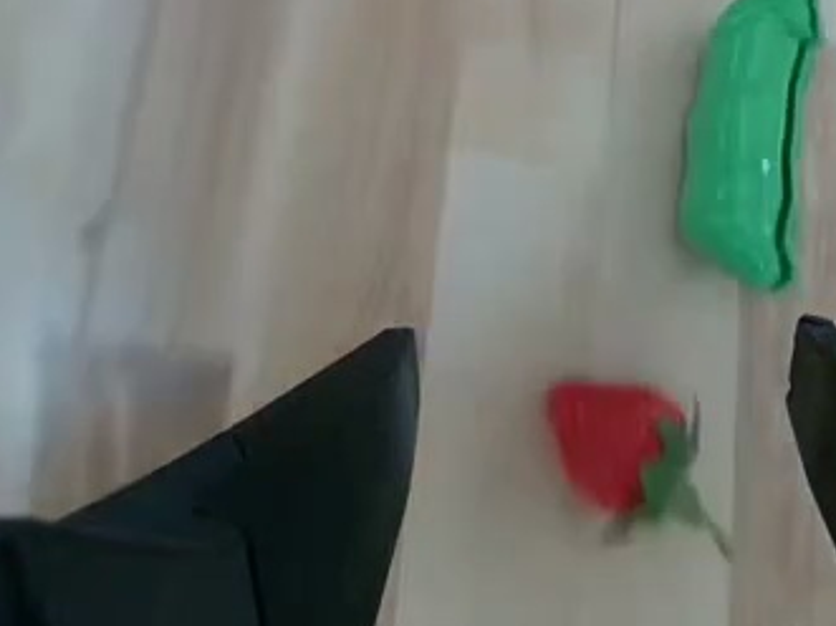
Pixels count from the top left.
> From the fingertips, how would one move along the gripper's axes to arrive at the strawberry at pixel column 617, row 450 (cm)? Number only. Positive means right and down and forward.
[+1, +6, +6]
